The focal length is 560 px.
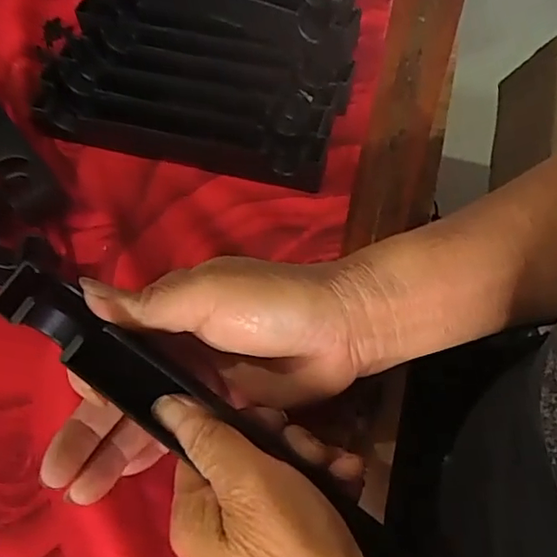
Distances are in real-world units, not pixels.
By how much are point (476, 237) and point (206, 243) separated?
0.16m

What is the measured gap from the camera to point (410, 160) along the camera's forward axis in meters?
0.39

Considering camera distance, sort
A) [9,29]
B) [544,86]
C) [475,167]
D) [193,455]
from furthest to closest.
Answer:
[475,167] → [544,86] → [9,29] → [193,455]

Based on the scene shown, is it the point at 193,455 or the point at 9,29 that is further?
the point at 9,29

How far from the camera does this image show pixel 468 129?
4.429 feet

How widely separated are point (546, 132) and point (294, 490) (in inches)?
24.13

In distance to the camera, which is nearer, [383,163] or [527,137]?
[383,163]

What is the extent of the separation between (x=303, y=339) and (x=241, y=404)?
0.06 meters

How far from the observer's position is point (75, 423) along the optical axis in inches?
9.67

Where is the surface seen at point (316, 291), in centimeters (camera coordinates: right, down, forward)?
(1.6, 0.6, 23.8)

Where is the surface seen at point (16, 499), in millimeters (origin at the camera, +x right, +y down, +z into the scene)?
(-130, 109, 278)

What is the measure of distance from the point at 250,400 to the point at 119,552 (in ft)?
0.30

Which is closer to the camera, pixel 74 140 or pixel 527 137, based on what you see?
pixel 74 140

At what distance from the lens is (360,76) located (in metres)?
0.42

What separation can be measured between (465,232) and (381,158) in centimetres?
12.3

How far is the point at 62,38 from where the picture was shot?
43.9cm

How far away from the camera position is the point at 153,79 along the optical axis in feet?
1.26

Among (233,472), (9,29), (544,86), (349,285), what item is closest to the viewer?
(233,472)

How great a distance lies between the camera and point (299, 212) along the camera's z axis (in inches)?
14.03

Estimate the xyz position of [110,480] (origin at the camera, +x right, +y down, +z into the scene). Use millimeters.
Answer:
(-74, 89, 247)

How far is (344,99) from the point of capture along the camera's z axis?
1.268 ft

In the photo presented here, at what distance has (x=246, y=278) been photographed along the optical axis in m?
0.23
